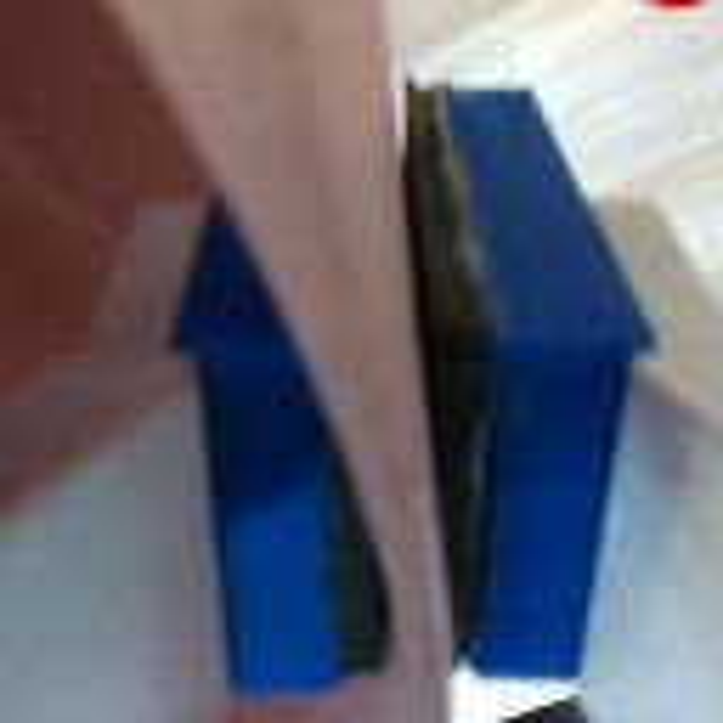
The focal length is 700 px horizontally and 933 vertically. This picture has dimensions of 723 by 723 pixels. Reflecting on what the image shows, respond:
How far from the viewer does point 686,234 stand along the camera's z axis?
0.440 m

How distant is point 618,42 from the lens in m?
0.394
